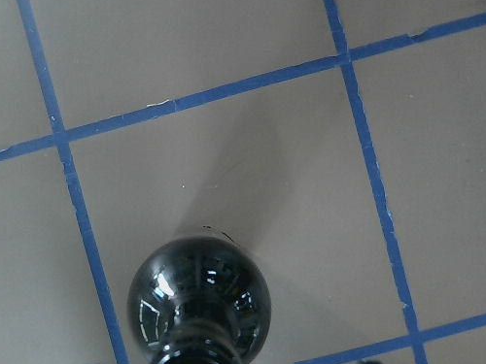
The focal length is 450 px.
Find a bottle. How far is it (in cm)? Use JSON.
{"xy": [198, 295], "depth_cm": 19.0}
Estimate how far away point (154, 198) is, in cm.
37.1
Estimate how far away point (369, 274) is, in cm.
37.0
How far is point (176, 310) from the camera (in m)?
0.19
